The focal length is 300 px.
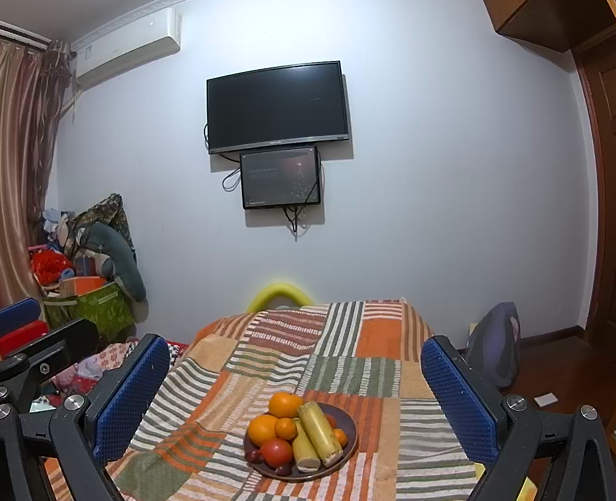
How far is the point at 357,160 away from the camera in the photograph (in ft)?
4.780

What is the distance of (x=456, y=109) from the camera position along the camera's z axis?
1361mm

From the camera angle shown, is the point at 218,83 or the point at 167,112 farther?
the point at 167,112

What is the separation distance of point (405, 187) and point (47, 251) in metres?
2.120

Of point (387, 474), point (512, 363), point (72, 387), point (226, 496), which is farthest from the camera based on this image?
point (512, 363)

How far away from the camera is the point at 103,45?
130.9cm

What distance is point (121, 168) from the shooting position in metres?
1.569

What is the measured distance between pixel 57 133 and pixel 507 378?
3.327 meters

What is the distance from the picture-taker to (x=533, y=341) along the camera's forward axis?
150.7cm

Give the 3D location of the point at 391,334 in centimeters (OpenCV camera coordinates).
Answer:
(22.3, 22.2, 75.6)

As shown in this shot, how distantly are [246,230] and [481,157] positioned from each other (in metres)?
1.335

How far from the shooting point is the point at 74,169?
1.602 m

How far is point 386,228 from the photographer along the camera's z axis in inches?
58.91

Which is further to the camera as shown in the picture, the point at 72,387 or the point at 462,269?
the point at 462,269

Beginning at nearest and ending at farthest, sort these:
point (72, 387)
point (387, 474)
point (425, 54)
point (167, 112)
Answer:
1. point (387, 474)
2. point (72, 387)
3. point (425, 54)
4. point (167, 112)

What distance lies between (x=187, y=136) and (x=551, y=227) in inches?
87.33

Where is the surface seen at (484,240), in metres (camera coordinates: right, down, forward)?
(0.971, -0.059, 1.454)

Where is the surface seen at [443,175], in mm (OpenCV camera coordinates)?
(709, -388, 1427)

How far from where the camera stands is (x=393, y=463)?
1.180 ft

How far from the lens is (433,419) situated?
1.485 ft

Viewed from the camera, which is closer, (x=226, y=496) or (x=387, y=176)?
(x=226, y=496)

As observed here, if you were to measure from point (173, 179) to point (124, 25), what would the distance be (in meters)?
1.207

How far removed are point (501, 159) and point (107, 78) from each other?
2551 millimetres
